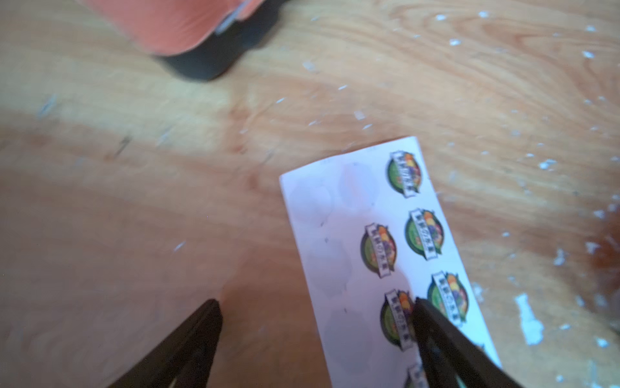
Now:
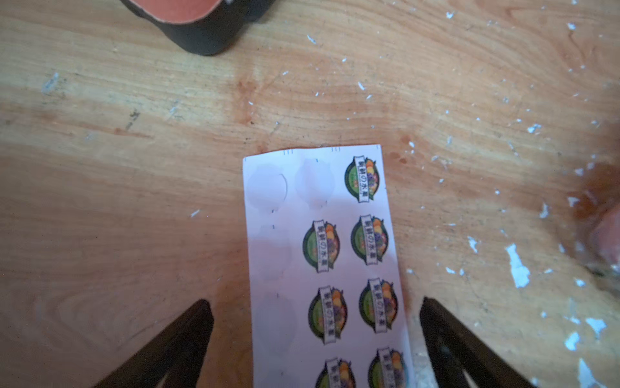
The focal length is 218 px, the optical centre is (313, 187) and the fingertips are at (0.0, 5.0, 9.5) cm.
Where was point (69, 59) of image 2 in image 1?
[65, 85]
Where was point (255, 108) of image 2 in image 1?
[247, 137]
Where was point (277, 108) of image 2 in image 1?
[270, 137]
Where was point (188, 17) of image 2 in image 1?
[176, 47]
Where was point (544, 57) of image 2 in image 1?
[558, 86]
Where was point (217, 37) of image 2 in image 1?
[211, 64]
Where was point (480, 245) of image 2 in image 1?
[487, 293]
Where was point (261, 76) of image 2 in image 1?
[255, 103]
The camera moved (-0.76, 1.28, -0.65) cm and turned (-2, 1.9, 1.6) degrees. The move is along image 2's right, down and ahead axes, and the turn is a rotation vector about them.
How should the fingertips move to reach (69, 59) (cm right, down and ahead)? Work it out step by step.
Same point in image 1: (65, 85)
Lens distortion: small
Corrected for the turn = (65, 85) rotated by (2, -1.9, -1.6) degrees = (40, 79)
Shift in x = 40 - 69 = -29 px
Pixels from centre = 40 - 313 = -273 px
Depth = (focal length * move right - pixels from centre * move ahead) / shift = (218 * (-0.76) - (-273) * (-0.65)) / (-29) = (-165.68 - 177.45) / (-29) = -343.13 / (-29) = 11.8 cm
Right of the camera ≈ -13.3 cm
Down from the camera ≈ -6.5 cm
From the fingertips = (right, down, depth) - fingertips = (-13.3, -6.5, 11.8) - (0.0, 5.0, 9.5) = (-13.3, -11.5, 2.3) cm
Would closing now pinch that exact spot? no
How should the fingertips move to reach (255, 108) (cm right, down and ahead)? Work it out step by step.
Same point in image 1: (247, 137)
Lens distortion: small
Corrected for the turn = (247, 137) rotated by (2, -1.9, -1.6) degrees = (237, 130)
Shift in y = 130 - 108 = 22 px
Pixels from centre = 130 - 187 = -57 px
Depth = (focal length * move down - pixels from centre * move ahead) / shift = (218 * 1.28 - (-57) * (-0.65)) / 22 = (279.04 - 37.05) / 22 = 241.99 / 22 = 11.0 cm
Right of the camera ≈ -2.9 cm
Down from the camera ≈ -3.7 cm
From the fingertips = (right, down, depth) - fingertips = (-2.9, -3.7, 11.0) - (0.0, 5.0, 9.5) = (-2.9, -8.7, 1.5) cm
Would closing now pinch that exact spot? no
